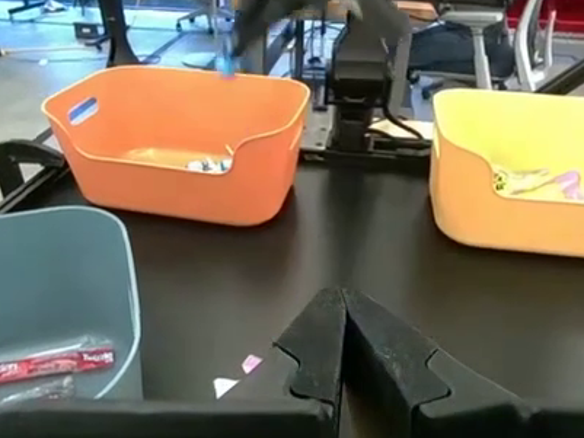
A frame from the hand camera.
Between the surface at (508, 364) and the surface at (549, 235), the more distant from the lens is the surface at (549, 235).
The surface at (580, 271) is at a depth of forty-eight centimetres.
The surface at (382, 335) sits eight centimetres from the camera.
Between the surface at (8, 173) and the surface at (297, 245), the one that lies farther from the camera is the surface at (8, 173).
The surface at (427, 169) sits sixty-five centimetres from the camera.
